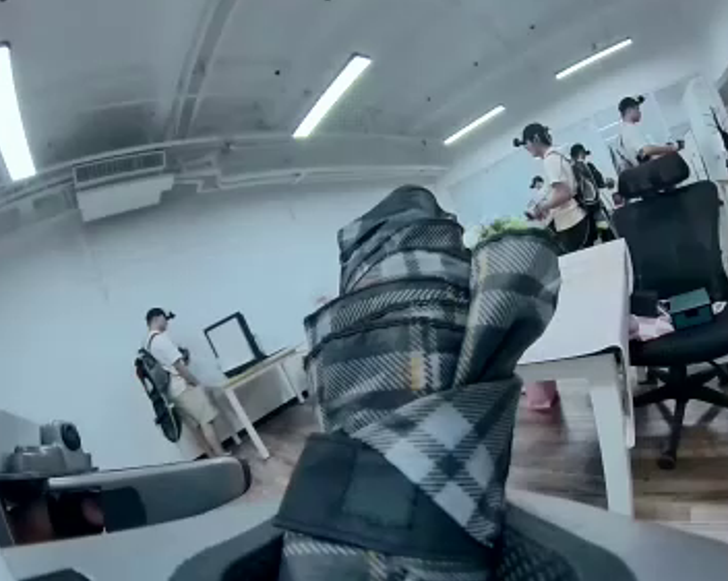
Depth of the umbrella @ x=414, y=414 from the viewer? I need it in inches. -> 3in
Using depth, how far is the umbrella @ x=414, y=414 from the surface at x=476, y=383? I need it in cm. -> 2cm
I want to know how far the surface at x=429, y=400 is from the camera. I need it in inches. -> 3in
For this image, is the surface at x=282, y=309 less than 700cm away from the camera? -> Yes
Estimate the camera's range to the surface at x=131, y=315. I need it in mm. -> 2402mm
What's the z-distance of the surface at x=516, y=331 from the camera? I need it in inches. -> 3in
